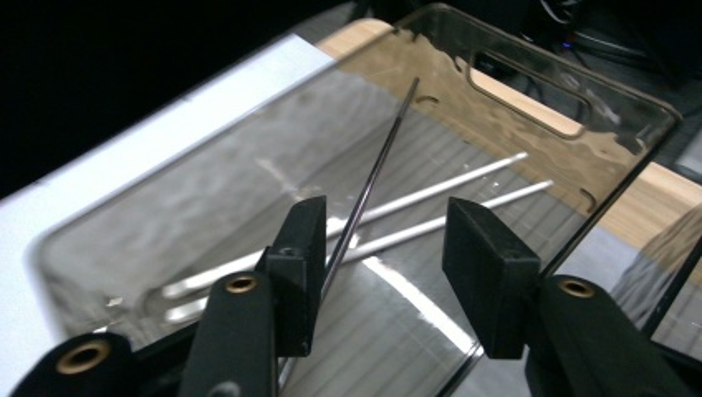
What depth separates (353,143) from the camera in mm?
263

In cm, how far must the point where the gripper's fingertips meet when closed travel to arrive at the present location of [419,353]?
10.4

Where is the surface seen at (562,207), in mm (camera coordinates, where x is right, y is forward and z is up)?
(132, 222, -5)

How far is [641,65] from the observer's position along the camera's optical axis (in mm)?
1240

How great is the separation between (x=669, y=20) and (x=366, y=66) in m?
1.40

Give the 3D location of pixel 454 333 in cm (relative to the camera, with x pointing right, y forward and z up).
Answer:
(5.5, 18.8, -7.0)

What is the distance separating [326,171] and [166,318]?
0.436 ft

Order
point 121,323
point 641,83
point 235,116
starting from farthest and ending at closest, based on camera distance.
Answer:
point 641,83 > point 235,116 > point 121,323

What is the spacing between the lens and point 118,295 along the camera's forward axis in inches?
7.54

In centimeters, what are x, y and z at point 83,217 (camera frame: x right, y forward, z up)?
(-11.7, 15.7, -0.8)

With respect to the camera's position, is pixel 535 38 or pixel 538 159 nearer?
pixel 538 159

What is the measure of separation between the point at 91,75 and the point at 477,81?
15.11 inches

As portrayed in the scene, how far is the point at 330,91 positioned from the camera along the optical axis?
21.6 cm

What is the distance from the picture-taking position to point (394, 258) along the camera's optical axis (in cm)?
21.3

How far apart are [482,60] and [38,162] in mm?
415

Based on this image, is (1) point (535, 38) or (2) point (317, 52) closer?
(2) point (317, 52)

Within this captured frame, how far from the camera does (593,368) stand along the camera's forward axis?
5.0 cm

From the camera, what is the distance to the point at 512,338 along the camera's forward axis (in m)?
0.08

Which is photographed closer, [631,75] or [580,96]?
[580,96]

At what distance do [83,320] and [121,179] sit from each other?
14.9 centimetres

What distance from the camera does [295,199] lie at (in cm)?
24.1

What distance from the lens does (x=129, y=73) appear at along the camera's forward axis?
1.341 feet

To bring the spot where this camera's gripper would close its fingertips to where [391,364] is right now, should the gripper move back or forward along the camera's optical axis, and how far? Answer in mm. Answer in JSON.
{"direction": "forward", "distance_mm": 69}

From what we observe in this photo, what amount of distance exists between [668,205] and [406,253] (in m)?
0.17

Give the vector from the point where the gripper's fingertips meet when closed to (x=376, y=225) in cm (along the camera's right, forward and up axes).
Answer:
(0.8, 11.3, -0.8)

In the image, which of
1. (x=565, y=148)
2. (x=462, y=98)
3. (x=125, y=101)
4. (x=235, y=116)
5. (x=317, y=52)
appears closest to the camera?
(x=565, y=148)

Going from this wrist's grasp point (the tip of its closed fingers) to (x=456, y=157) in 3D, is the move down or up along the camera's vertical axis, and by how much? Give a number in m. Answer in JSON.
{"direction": "up", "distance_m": 0.038}
